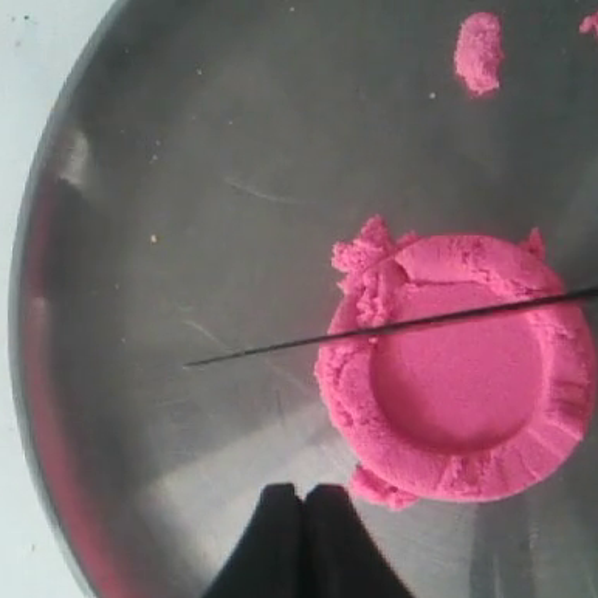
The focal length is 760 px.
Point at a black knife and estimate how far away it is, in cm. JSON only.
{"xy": [479, 310], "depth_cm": 17.6}
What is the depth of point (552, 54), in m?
0.20
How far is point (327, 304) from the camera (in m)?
0.20
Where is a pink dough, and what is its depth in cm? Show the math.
Location: (460, 369)
Edges: (317, 355), (596, 382)
Span in pixels = sqrt((596 - 317)^2 + (382 - 355)^2) = 280 px
Actual span: about 6.4 cm
Depth = focal length * actual span / span in pixels = 760 * 6.4 / 280 = 17.4 cm
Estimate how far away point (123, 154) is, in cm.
21.1
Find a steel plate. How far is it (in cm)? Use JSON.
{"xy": [109, 310], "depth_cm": 21.1}
